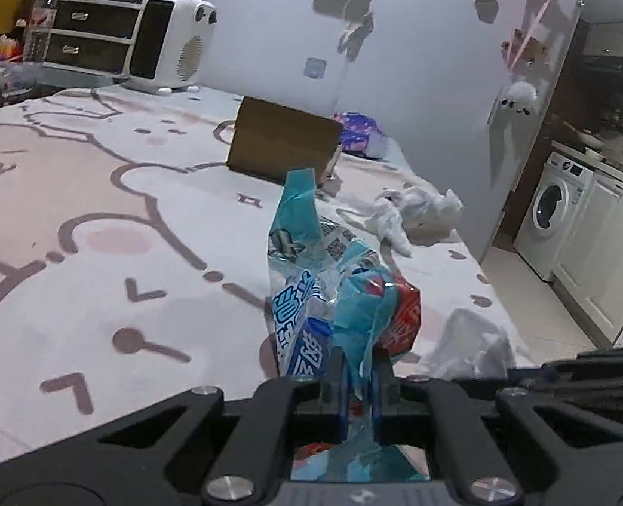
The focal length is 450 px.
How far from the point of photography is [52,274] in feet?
0.814

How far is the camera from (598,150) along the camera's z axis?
2.706m

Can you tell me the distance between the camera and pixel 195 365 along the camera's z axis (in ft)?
0.721

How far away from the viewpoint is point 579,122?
3022mm

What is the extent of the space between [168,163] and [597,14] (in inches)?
133.47

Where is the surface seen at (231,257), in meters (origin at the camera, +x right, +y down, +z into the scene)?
(-0.061, 0.003, 0.337)

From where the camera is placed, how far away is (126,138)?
0.543 meters

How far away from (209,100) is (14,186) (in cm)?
72.3

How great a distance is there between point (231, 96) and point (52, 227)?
2.977 feet

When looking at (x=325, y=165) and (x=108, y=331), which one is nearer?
(x=108, y=331)

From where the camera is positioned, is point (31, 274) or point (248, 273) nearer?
point (31, 274)

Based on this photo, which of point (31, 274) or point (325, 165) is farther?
point (325, 165)

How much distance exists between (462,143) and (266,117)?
871 millimetres

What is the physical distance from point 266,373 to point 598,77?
355.9cm

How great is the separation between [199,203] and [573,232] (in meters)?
2.745

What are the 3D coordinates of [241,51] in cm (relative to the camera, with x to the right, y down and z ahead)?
(-20.8, -56.6, 116.2)

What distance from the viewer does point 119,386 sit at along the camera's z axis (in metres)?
0.191

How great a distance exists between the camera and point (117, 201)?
1.210 feet

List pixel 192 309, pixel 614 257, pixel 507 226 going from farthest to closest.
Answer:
pixel 507 226
pixel 614 257
pixel 192 309

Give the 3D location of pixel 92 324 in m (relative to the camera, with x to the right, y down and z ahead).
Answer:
(-0.121, 0.038, 0.222)

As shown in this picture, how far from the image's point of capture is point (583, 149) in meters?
2.745

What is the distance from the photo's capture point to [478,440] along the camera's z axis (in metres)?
0.067

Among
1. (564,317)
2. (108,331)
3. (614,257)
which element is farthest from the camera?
(564,317)
